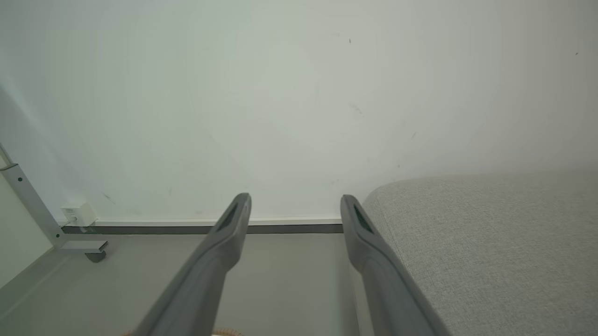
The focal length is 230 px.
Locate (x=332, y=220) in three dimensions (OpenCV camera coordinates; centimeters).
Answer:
(12.4, 12.3, 80.0)

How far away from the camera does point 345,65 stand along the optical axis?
569 millimetres

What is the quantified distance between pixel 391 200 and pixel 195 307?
1.303 ft

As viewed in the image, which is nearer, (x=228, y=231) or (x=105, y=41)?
(x=228, y=231)

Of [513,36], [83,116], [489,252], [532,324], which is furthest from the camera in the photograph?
[83,116]

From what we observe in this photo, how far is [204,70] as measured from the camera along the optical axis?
1.973 feet

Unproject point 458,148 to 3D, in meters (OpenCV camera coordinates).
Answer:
(0.468, -0.108, 0.647)

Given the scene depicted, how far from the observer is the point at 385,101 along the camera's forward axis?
60.2cm

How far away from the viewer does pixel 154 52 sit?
59.0 centimetres

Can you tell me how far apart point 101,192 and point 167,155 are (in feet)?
1.151

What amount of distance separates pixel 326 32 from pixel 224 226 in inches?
23.64

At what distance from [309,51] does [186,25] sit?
0.314m

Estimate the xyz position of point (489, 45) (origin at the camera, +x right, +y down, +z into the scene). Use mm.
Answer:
(463, -338, 518)

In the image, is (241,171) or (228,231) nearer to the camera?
(228,231)

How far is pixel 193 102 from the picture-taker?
0.645 metres

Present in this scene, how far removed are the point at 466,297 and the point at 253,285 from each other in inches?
22.07

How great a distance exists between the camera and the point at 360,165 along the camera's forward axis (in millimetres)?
698

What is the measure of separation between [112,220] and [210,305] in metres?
1.089

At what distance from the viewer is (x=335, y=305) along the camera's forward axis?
1.939 feet

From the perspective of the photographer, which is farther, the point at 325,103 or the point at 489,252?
the point at 325,103

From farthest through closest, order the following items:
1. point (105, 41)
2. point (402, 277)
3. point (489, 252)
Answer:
1. point (105, 41)
2. point (489, 252)
3. point (402, 277)

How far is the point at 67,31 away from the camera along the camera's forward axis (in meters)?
0.575

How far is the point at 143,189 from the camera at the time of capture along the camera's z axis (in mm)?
808
